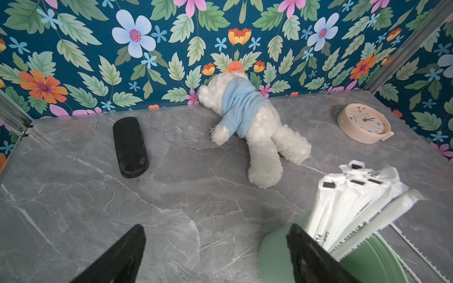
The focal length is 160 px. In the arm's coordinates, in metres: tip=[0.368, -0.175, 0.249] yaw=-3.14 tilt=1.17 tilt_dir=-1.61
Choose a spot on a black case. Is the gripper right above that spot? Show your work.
Black case: pixel (130, 147)
Spot straight below the gripper: (207, 265)
Error right in the image ≈ -0.186 m
Error up in the image ≈ 0.202 m
Image right, in the arm's axes = (cos(yaw), sin(yaw)) = (cos(-3.14), sin(-3.14)) = (-1.000, -0.002)
Image up, in the arm's axes = (-sin(yaw), cos(yaw)) = (0.002, -1.000)
Move = error right × image right + error up × image up = -0.186 × (-1.000, -0.002) + 0.202 × (0.002, -1.000) = (0.186, -0.202) m
Goal = tip + move = (0.368, -0.175) + (0.186, -0.202) = (0.554, -0.377) m
Length of the move = √(0.186² + (-0.202)²) = 0.275 m
Lined up (within 0.02 m)? 0.275 ≥ 0.02, so no
